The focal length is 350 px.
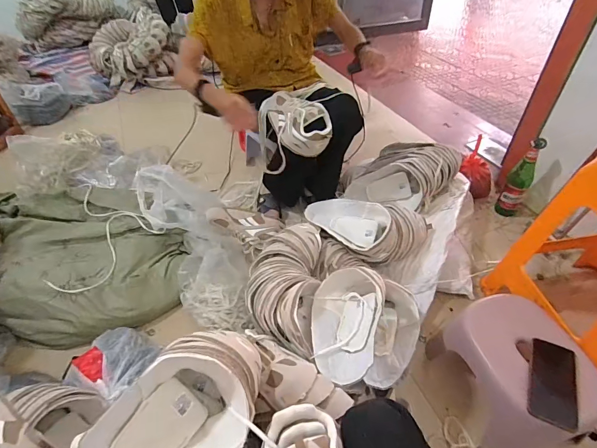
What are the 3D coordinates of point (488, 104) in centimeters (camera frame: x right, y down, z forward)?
(109.3, -68.7, 199.3)

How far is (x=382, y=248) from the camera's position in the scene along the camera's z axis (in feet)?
3.103

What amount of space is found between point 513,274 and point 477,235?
0.302m

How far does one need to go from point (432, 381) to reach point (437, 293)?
0.280 metres

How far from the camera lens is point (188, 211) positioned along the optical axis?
1167 millimetres

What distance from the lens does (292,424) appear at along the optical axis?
480 mm

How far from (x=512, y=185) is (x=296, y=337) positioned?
38.85 inches

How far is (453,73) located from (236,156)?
5.587 feet

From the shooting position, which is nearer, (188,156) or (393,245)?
(393,245)

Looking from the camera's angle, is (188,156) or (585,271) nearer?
(585,271)

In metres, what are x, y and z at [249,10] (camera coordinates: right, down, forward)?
(-0.152, -0.655, 1.061)

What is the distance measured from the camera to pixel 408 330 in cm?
76.2

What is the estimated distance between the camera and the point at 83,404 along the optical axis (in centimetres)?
77.0

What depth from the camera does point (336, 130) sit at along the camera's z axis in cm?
110.4

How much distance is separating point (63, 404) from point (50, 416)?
33 millimetres

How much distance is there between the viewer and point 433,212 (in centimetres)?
110.0

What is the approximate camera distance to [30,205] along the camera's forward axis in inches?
46.78

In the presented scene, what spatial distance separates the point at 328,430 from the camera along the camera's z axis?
0.473 meters

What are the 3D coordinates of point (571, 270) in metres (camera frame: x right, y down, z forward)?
(0.851, 0.144, 1.078)

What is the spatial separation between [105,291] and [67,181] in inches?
22.11

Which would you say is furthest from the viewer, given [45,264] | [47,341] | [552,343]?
[45,264]

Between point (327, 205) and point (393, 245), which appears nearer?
point (393, 245)

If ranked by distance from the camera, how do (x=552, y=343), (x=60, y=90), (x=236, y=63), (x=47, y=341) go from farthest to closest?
1. (x=60, y=90)
2. (x=236, y=63)
3. (x=47, y=341)
4. (x=552, y=343)
